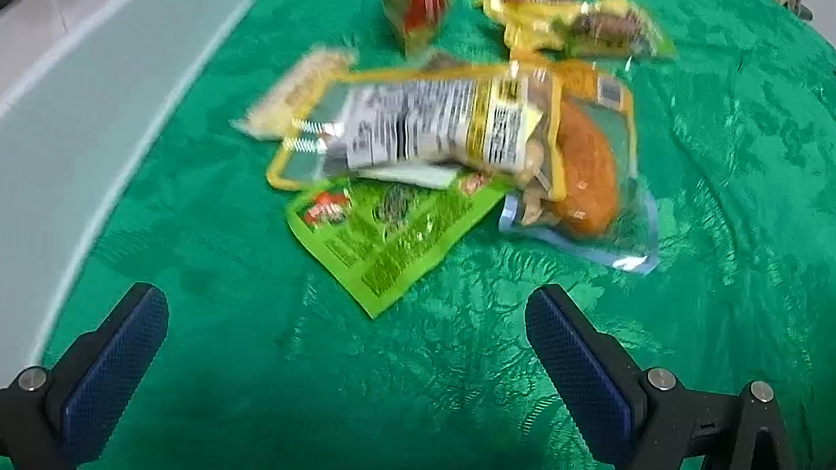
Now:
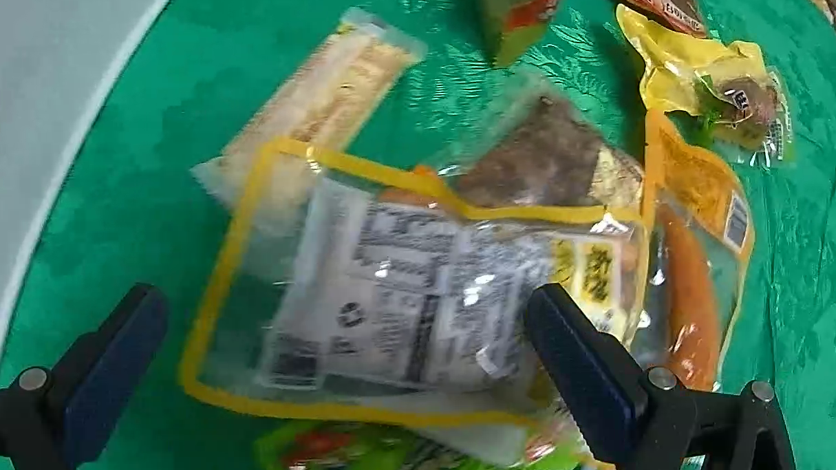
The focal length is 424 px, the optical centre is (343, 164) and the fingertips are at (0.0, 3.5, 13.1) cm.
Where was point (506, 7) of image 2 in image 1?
[401, 19]
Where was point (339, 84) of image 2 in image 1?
[309, 73]
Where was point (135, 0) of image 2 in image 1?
[174, 71]
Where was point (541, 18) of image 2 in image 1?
[427, 21]
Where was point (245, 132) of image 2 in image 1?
[259, 105]
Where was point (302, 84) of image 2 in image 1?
[289, 76]
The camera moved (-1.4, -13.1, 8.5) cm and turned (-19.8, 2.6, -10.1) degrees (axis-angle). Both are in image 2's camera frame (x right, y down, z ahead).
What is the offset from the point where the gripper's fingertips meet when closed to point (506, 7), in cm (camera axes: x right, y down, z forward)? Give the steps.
Same point in image 1: (401, 19)
Lens distortion: noticeable, but triangulation still works here
Corrected for the turn = (401, 19) rotated by (19.8, -2.6, 10.1) degrees = (435, -158)
Shift in y = -158 − 7 = -165 px
Pixels from centre = -158 − 164 = -322 px
Depth = (focal length × move down − pixels from centre × move ahead) ÷ shift = (424 × (-13.1) − (-322) × 8.5) ÷ (-165) = (-5554.4 − (-2737)) ÷ (-165) = -2817.4 ÷ (-165) = 17.1 cm
Right of the camera ≈ 7.3 cm
Down from the camera ≈ -7.0 cm
From the fingertips = (right, down, depth) − fingertips = (7.3, -7.0, 17.1) − (0.0, 3.5, 13.1) = (7.3, -10.5, 4.0) cm
If I closed now, would that point be between the fingertips? no
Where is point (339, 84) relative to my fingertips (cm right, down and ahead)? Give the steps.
Same point in image 1: (309, 73)
Lens distortion: small
Corrected for the turn = (309, 73) rotated by (19.8, -2.6, 10.1) degrees = (316, -108)
Shift in y = -108 − 84 = -192 px
Pixels from centre = -108 − 164 = -272 px
Depth = (focal length × move down − pixels from centre × move ahead) ÷ shift = (424 × (-13.1) − (-272) × 8.5) ÷ (-192) = (-5554.4 − (-2312)) ÷ (-192) = -3242.4 ÷ (-192) = 16.9 cm
Right of the camera = (x − centre x) × depth ÷ focal length = (339 − 343) × 16.9 ÷ 424 = -0.2 cm
Down from the camera = (y − centre y) × depth ÷ focal length = (84 − 164) × 16.9 ÷ 424 = -3.2 cm
From the fingertips = (right, down, depth) − fingertips = (-0.2, -3.2, 16.9) − (0.0, 3.5, 13.1) = (-0.2, -6.7, 3.8) cm
If I closed now, would that point be between the fingertips? no
